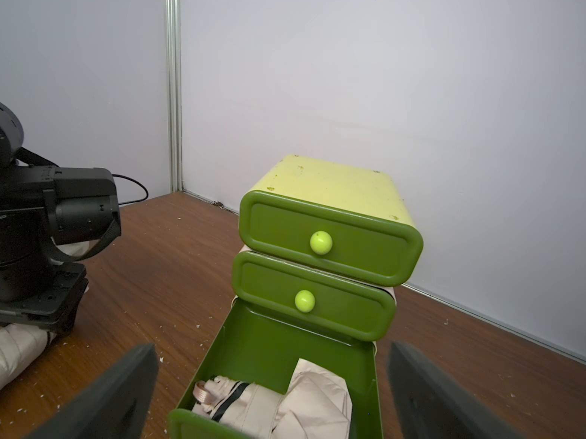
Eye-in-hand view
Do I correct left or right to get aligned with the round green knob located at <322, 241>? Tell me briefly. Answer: Looks like right.
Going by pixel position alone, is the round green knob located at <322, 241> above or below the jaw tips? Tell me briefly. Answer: In the image, the round green knob located at <322, 241> is above the jaw tips.
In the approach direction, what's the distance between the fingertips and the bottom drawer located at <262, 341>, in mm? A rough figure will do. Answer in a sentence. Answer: It's 197 mm.
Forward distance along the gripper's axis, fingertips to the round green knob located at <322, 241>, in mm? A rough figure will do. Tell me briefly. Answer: Around 168 mm to go.
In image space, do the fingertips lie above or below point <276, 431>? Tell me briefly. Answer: The fingertips appear above point <276, 431> in the 2D image.
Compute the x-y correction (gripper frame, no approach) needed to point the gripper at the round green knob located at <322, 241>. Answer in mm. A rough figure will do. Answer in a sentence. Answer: The gripper should go 69 mm to the right and 56 mm down.
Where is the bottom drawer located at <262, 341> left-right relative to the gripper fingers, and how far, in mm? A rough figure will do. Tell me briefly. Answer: 7 mm to the right, roughly.
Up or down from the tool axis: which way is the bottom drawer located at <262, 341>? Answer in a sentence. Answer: In gripper coordinates, pointing straight at the bottom drawer located at <262, 341> requires the gripper to move down.
